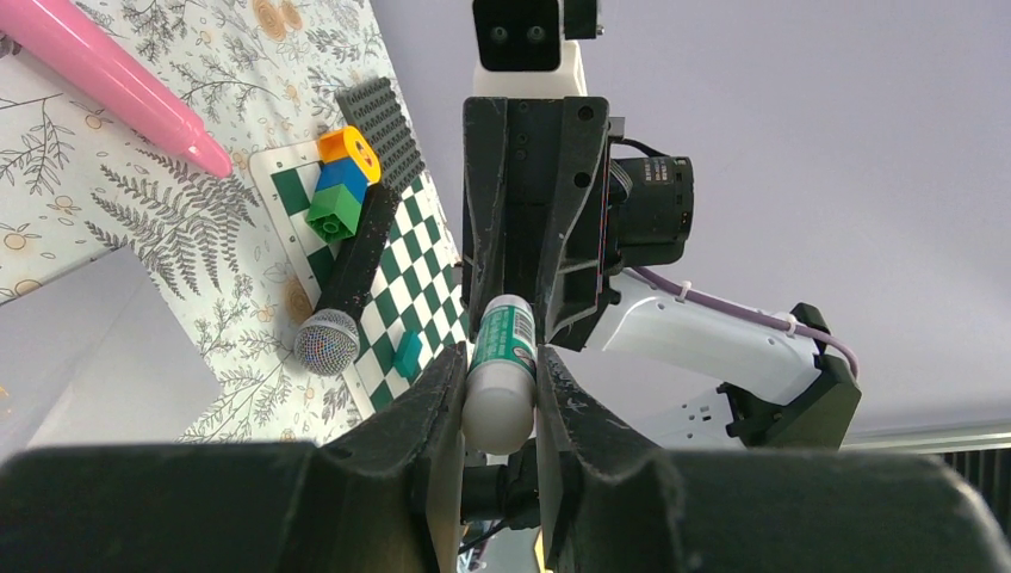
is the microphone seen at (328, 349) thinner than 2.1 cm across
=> No
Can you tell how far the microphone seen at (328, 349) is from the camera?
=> ~39.4 cm
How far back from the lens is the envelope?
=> ~27.3 cm
